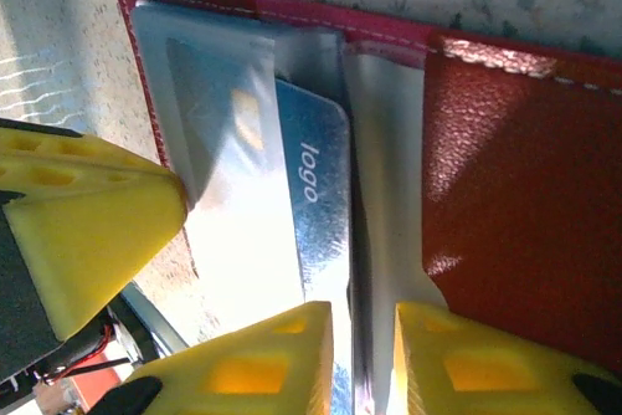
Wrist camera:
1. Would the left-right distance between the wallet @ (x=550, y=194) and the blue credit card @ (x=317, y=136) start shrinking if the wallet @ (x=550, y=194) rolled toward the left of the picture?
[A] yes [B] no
[A]
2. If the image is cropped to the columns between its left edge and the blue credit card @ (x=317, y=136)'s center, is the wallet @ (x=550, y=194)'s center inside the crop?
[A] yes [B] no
[B]
